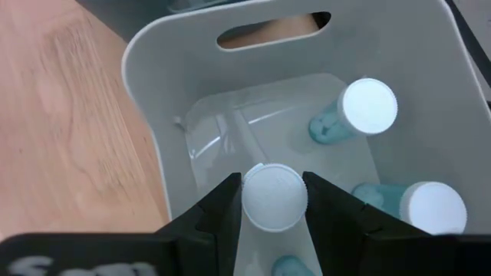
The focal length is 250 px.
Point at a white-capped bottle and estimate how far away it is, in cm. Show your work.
Pixel: (274, 196)
Opposite edges: (274, 163), (274, 232)
Span in the image = 232 - 163 = 69 px
Real span ≈ 2.8 cm
Distance = focal length × real span / span in the image = 250 × 2.8 / 69 = 10.1 cm
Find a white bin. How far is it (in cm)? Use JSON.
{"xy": [162, 85], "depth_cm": 12.4}
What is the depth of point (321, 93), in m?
0.18
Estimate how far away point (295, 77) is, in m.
0.18
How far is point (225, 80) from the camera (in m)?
0.16
